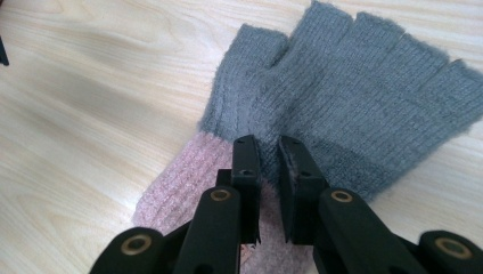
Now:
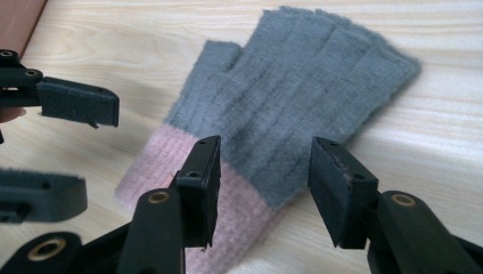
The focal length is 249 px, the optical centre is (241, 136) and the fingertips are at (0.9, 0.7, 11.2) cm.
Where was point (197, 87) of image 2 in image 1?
[233, 85]
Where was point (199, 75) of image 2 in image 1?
[234, 69]
